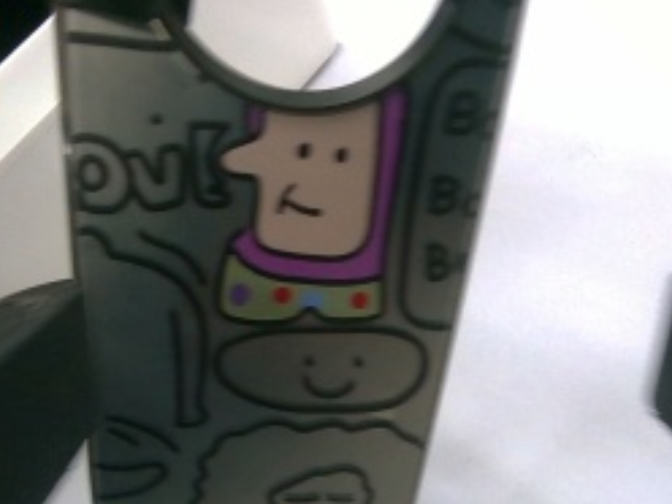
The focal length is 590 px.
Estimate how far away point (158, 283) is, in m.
0.113
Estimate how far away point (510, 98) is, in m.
0.280
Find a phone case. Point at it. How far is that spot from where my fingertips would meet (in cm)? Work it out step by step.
Where the fingertips would meet: at (379, 345), depth ~ 11.2 cm
Phone case: at (275, 204), depth ~ 11.0 cm
Ahead = object depth - fingertip depth = 11.0 - 11.2 = -0.2 cm
Right of the fingertips ~ -1.9 cm
Down from the fingertips ~ -2.6 cm
Distance = sqrt(ahead**2 + right**2 + down**2) = sqrt((-0.2)**2 + (-1.9)**2 + (-2.6)**2) = 3.2 cm
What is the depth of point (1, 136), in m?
0.340
